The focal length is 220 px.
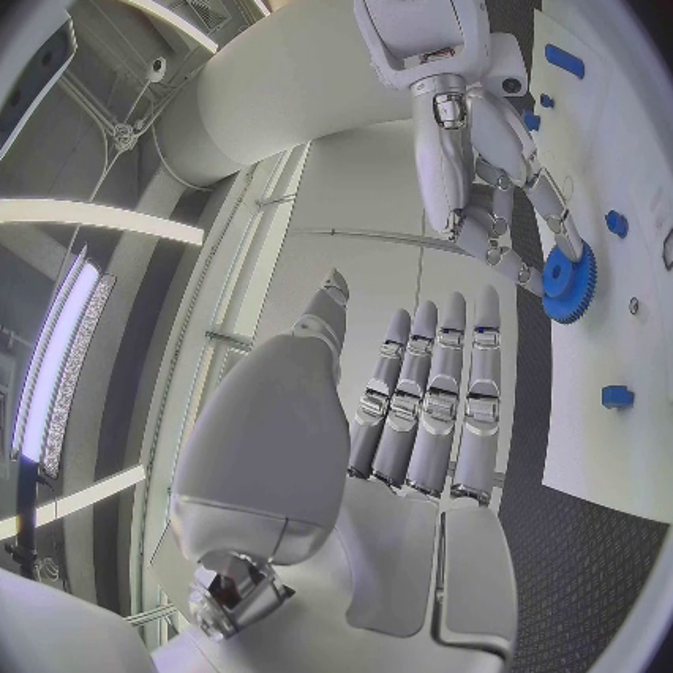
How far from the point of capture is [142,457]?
1216 mm

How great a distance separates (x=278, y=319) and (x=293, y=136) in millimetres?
1118

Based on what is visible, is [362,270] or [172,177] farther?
[172,177]

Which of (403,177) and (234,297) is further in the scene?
(234,297)

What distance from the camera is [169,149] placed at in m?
1.364

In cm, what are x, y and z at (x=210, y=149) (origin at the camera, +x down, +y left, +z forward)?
(-131.6, 105.5, 140.5)

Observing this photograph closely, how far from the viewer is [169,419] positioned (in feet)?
4.785

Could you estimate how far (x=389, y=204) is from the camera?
115.5 cm

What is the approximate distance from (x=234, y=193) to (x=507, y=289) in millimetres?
2288

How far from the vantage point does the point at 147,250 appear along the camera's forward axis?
1609 mm

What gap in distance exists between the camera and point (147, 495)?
121.3 cm

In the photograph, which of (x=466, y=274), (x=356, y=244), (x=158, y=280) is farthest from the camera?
(x=158, y=280)

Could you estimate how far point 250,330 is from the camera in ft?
5.389

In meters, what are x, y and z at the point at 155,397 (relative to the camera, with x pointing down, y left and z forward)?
(0.380, 1.486, 1.348)

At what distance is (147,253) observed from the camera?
161.5cm

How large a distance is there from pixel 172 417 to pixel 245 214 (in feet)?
5.650

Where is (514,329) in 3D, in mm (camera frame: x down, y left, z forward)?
(-38, -800, 779)

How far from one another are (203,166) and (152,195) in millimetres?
616

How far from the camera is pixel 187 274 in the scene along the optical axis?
5.180 ft

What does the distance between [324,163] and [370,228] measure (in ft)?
2.208

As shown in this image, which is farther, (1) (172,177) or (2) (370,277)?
(1) (172,177)

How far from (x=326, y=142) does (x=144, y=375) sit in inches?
88.10

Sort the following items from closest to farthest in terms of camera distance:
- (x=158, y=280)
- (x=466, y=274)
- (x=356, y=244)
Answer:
(x=466, y=274)
(x=356, y=244)
(x=158, y=280)
